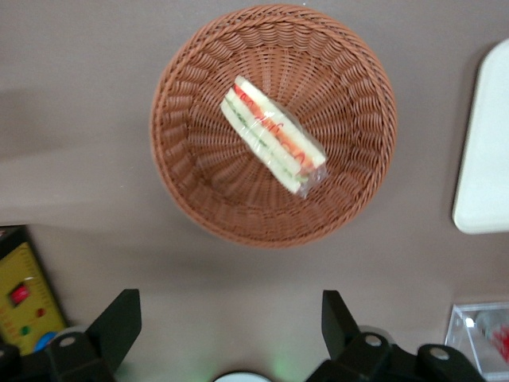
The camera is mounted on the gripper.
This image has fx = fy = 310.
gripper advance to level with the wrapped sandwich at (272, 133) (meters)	0.177
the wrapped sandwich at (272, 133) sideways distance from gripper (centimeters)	3.0 right
